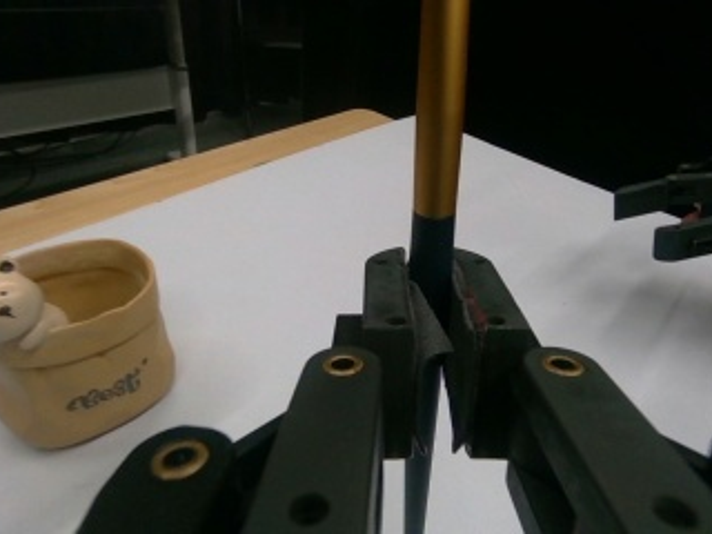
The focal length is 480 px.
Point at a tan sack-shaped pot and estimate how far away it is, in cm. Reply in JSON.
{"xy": [70, 330], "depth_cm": 20.6}
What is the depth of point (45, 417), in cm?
22.4
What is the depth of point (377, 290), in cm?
9.0
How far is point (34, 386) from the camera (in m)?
0.21
